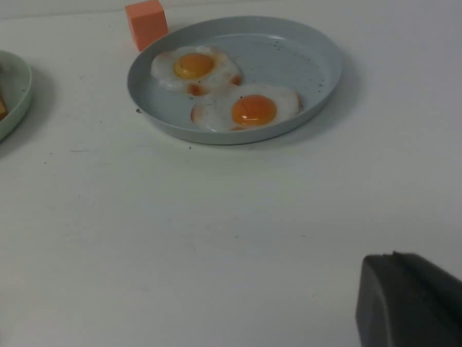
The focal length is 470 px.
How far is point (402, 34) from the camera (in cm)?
45.6
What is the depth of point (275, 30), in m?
0.465
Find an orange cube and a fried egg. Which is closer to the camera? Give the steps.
Orange cube: pixel (148, 25), depth ~ 47.4 cm
Fried egg: pixel (193, 69), depth ~ 43.0 cm
Depths: 43.0 < 47.4
Closer to the camera: fried egg
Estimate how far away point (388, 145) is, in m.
0.347
